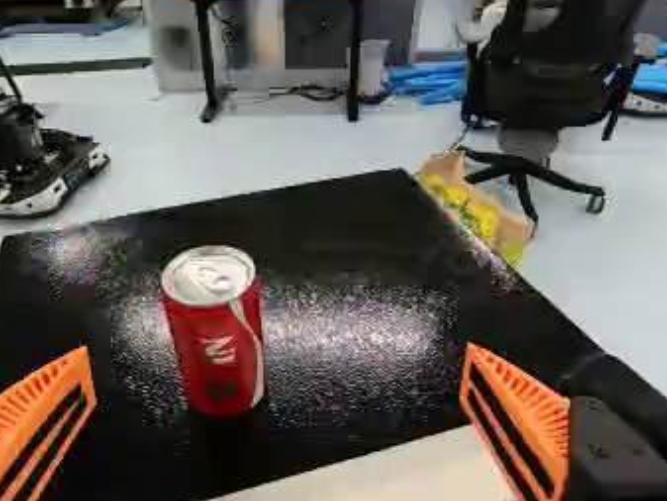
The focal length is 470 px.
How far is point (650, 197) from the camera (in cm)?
197.7
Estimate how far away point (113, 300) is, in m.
0.409
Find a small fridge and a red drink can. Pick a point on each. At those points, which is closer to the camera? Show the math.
Small fridge: at (371, 278), depth ~ 41.9 cm
Red drink can: at (216, 333), depth ~ 26.3 cm
Comparison: 26.3 < 41.9
Answer: red drink can
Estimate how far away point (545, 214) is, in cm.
190.1
